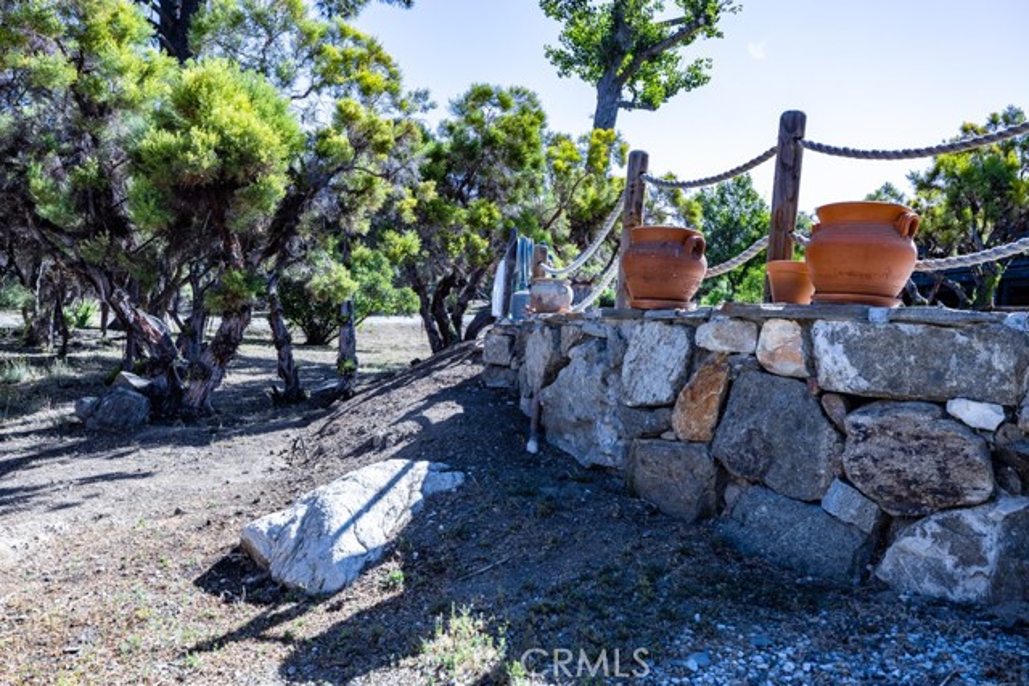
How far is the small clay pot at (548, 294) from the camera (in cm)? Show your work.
Edge pixels: (529, 295), (573, 295)
Physical size ≈ 34.4 cm
Size in pixels = 573 - 529 = 44 px
Focal length ≈ 710 px
Depth = focal length × physical size / size in pixels = 710 × 34.4 / 44 = 555.1 cm
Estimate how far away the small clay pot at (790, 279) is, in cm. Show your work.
Edge pixels: (767, 282), (811, 282)
Physical size ≈ 21.4 cm
Size in pixels = 811 - 767 = 44 px
Depth = focal length × physical size / size in pixels = 710 × 21.4 / 44 = 345.3 cm
